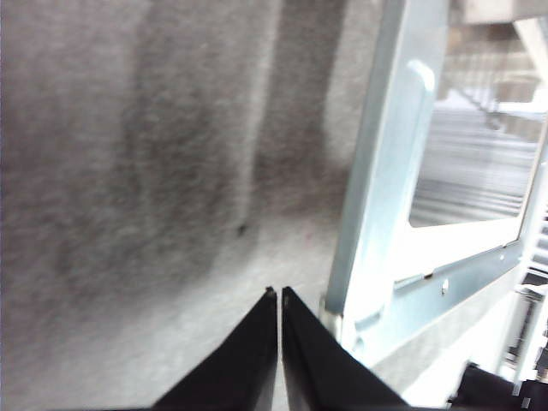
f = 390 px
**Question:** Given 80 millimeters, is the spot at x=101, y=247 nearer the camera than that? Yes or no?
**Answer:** No.

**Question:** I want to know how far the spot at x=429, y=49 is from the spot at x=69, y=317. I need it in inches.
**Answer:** 5 inches.

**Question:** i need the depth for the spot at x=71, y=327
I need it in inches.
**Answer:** 4 inches.

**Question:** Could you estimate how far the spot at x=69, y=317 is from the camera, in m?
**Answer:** 0.10 meters.

